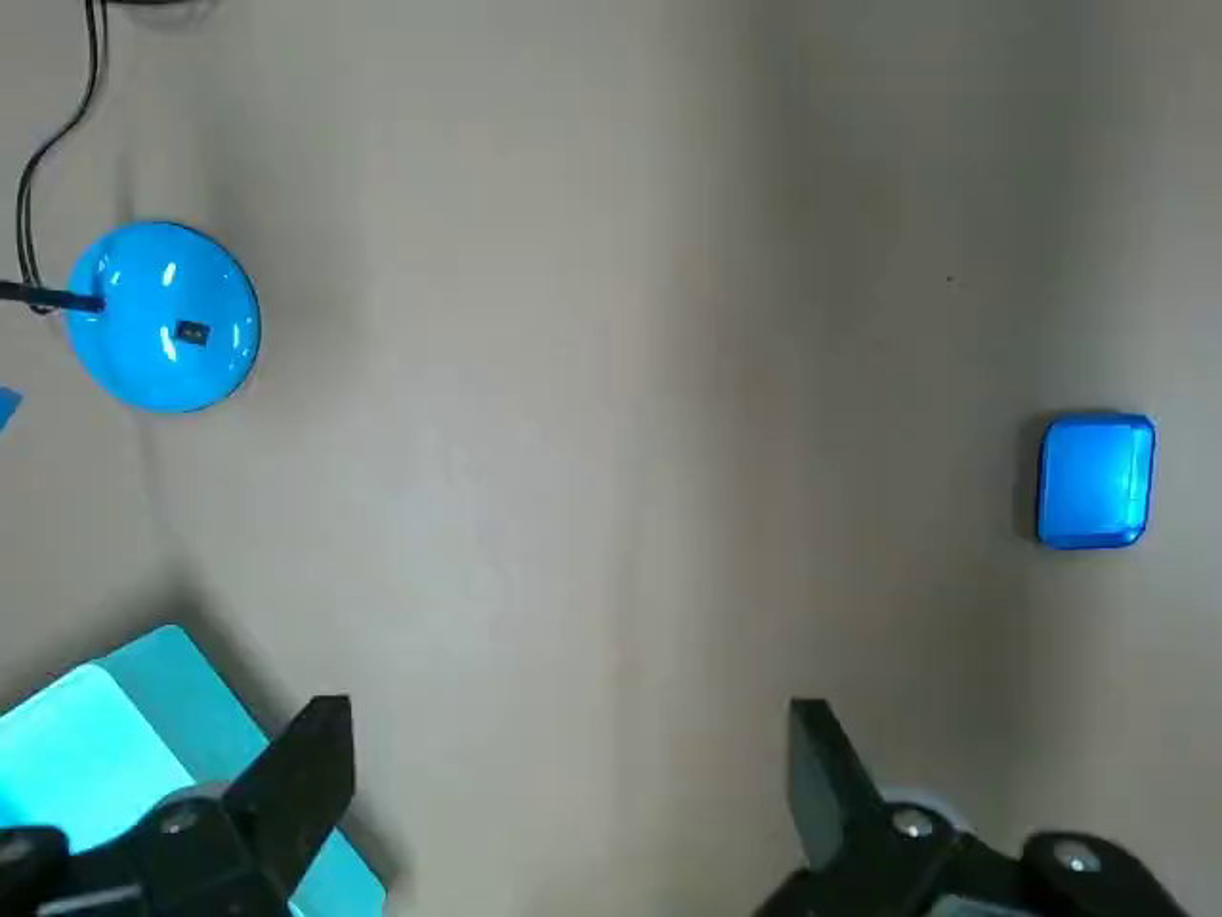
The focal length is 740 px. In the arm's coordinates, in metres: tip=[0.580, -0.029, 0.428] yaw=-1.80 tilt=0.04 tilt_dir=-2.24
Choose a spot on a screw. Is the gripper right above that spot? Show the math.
Screw: pixel (1072, 854)
Where the gripper would land: (591, 454)
Offset right in the image ≈ 0.062 m
Offset up in the image ≈ 0.013 m, after correcting for the viewing angle (in raw pixels, the point is below the landing spot)
Image right, in the arm's axes = (cos(yaw), sin(yaw)) = (cos(-1.80), sin(-1.80)) = (-0.227, -0.974)
Image up, in the arm's axes = (-sin(yaw), cos(yaw)) = (0.974, -0.227)
Move = offset right × image right + offset up × image up = 0.062 × (-0.227, -0.974) + 0.013 × (0.974, -0.227) = (-0.001, -0.063) m
New position = tip + move = (0.580, -0.029) + (-0.001, -0.063) = (0.579, -0.092) m
Length of the move = √((-0.001)² + (-0.063)²) = 0.063 m
Lined up (within 0.02 m)? 0.063 ≥ 0.02, so no
